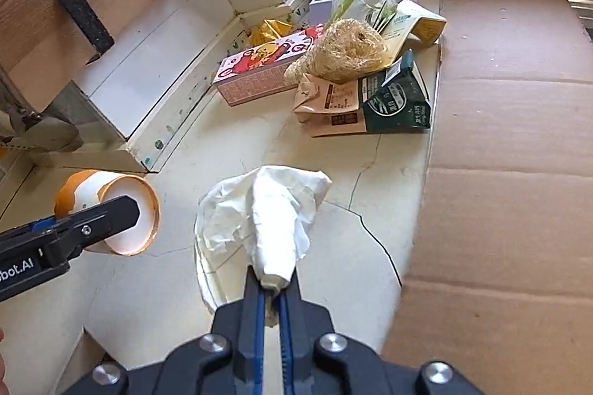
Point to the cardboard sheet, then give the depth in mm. (520, 164), 174 millimetres
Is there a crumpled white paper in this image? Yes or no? yes
